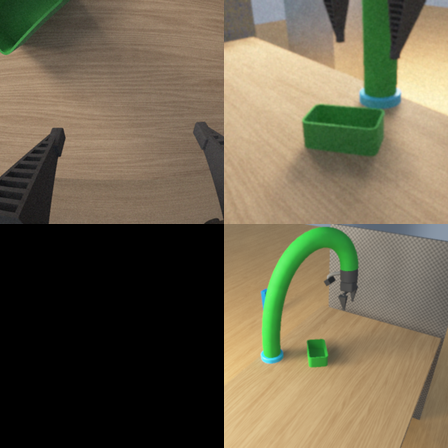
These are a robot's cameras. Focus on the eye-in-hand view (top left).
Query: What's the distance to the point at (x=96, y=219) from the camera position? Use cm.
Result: 230.9 centimetres.
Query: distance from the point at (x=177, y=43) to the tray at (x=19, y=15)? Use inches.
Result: 10.0 inches.
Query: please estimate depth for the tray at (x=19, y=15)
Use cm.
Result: 23.7 centimetres.
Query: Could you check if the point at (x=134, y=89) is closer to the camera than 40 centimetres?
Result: Yes.
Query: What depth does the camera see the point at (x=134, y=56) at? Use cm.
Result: 28.5 centimetres.
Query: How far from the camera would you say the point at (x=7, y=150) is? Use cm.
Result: 42.8 centimetres.
